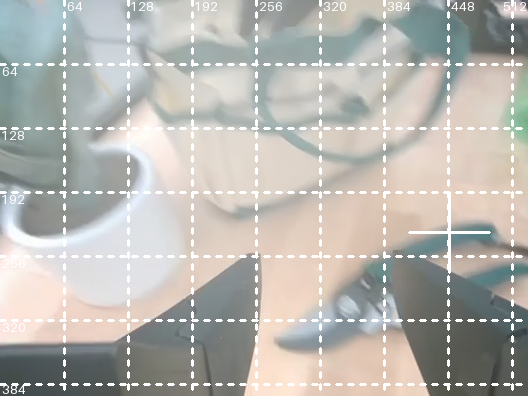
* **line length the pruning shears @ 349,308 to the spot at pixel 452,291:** 15.1 cm
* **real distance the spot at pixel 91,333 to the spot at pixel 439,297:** 24.1 cm
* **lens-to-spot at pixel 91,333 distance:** 24.6 cm
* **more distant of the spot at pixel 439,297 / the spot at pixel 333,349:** The spot at pixel 333,349
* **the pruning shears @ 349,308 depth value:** 21.5 cm
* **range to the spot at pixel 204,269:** 26.8 cm
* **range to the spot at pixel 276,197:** 28.2 cm
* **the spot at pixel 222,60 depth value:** 20.1 cm
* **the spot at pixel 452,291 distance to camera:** 7.3 cm
